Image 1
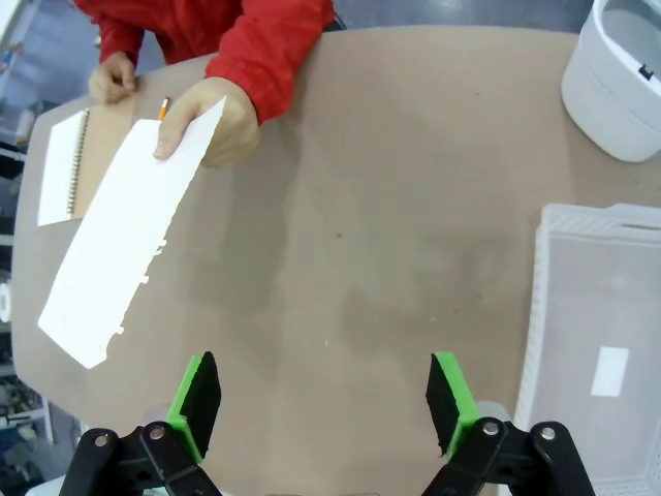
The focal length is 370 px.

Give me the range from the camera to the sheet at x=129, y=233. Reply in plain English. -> The camera is 24.8 cm from the sheet at x=129, y=233.
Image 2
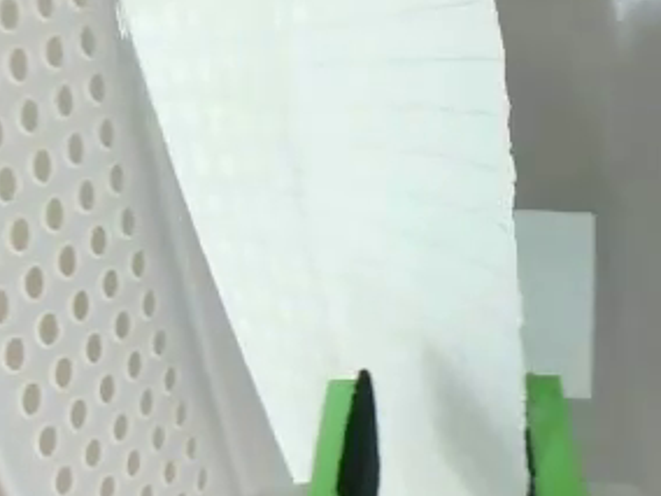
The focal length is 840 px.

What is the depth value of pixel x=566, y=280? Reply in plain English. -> Depth: 18.9 cm.
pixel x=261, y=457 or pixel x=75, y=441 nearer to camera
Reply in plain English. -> It's pixel x=75, y=441.
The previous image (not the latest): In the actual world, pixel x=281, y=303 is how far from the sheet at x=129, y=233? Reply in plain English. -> 19.5 cm or so.
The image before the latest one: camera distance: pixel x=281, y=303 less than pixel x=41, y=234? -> Yep
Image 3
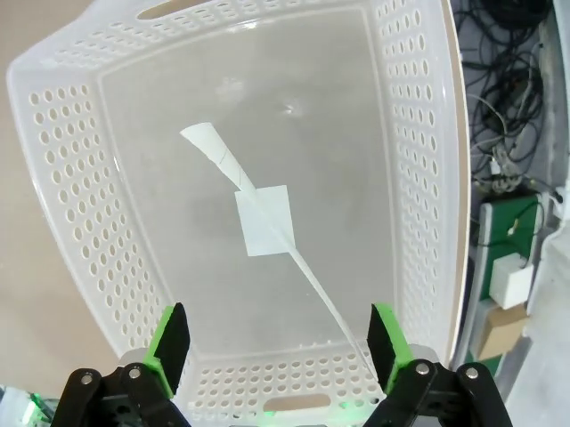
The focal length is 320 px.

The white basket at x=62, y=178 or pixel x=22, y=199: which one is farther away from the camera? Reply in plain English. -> Pixel x=22, y=199, I'd say.
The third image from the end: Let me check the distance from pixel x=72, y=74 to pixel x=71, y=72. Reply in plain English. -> Looks like 4.9 cm.
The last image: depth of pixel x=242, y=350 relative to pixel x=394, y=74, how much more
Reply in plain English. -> Just about 11.1 cm.
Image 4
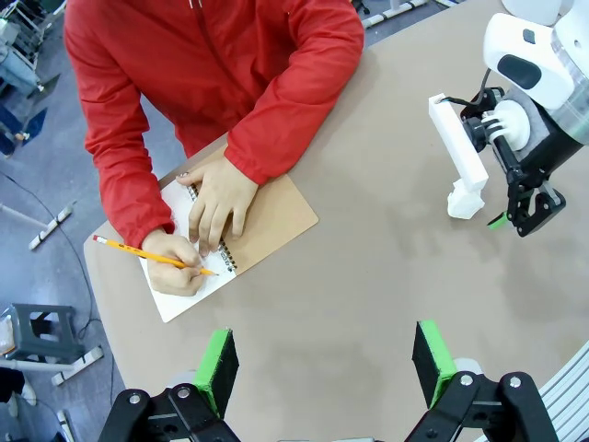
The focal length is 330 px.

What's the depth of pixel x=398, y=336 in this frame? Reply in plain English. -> 38.6 cm.
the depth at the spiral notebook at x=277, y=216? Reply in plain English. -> That's 47.7 cm.
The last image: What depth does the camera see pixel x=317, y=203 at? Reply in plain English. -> Close to 46.9 cm.
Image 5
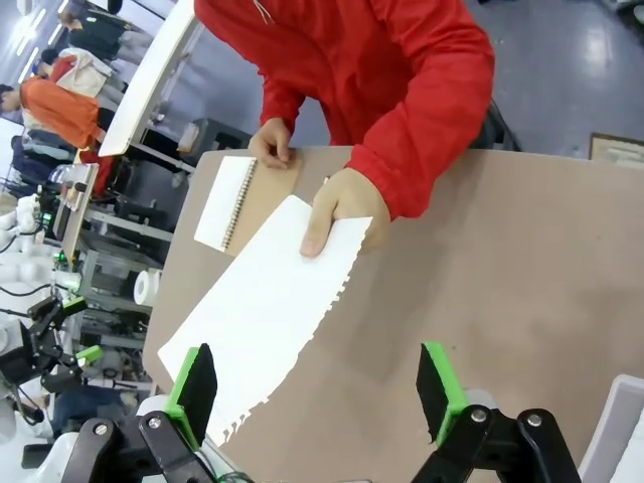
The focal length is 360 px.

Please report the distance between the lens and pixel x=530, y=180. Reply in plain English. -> Close to 38.8 cm.
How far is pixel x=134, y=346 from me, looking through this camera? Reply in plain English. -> Looks like 233.4 cm.
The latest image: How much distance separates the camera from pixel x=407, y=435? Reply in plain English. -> Maybe 41.0 cm.
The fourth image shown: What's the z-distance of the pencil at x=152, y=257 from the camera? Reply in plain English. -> Its depth is about 43.5 cm.
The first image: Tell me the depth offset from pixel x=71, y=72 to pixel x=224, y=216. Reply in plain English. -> Depth difference is -153.2 cm.
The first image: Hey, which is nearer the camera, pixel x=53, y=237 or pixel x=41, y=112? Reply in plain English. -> It's pixel x=53, y=237.
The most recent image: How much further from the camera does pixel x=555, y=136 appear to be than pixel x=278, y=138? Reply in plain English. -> The gap is 49.2 cm.
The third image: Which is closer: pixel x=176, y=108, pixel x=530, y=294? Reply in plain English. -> Pixel x=176, y=108.
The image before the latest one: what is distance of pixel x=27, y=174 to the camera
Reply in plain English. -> Close to 212.9 cm.
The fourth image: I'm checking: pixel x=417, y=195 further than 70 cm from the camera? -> Nope
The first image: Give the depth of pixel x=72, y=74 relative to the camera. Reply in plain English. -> 195.5 cm, roughly.
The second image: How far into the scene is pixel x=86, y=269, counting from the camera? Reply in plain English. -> Roughly 20.5 cm from the viewpoint.
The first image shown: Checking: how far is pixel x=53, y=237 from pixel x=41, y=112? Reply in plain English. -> They're about 148.9 cm apart.
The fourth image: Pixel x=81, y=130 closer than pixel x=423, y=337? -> Nope
